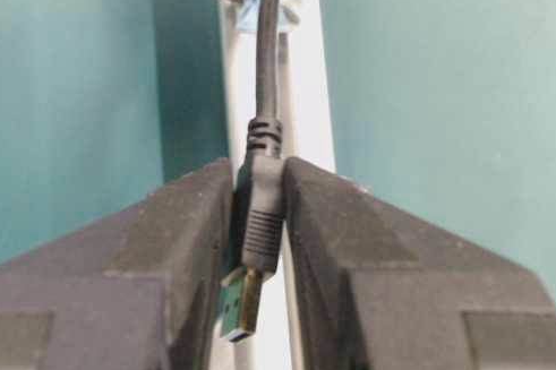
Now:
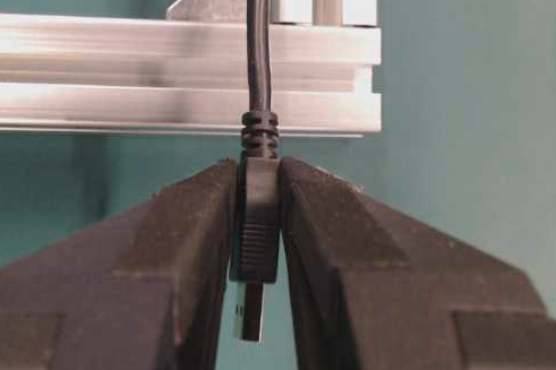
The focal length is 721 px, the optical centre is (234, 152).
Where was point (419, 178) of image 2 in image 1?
out of view
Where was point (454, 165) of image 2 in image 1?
out of view
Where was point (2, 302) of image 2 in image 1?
on the gripper
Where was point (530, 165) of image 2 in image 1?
out of view
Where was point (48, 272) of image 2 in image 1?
on the gripper
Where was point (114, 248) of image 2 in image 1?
on the gripper
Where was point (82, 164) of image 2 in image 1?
out of view
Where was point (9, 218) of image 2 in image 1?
out of view
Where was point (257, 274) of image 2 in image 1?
moved
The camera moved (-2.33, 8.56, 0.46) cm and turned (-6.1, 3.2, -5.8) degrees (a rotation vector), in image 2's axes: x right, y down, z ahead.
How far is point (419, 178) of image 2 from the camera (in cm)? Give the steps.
In image 1: out of view, so can't triangulate
Depth by eye ≈ 22.8 cm
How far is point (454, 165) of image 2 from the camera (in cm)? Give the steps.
In image 1: out of view, so can't triangulate
Depth by eye ≈ 23.0 cm
